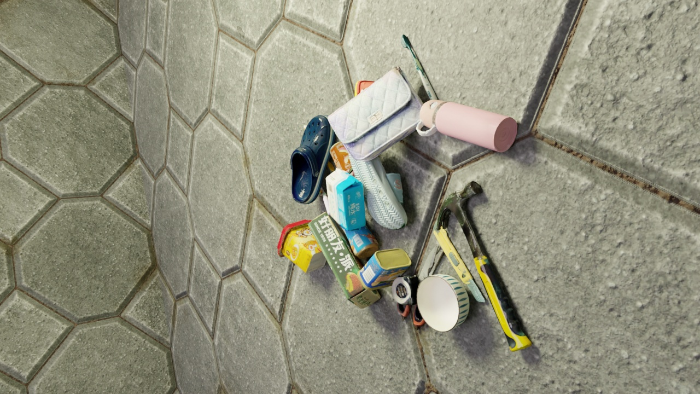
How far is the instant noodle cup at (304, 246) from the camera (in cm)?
144.0
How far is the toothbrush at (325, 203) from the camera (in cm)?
134.3
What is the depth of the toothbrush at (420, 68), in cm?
108.9
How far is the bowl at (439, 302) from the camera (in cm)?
103.8
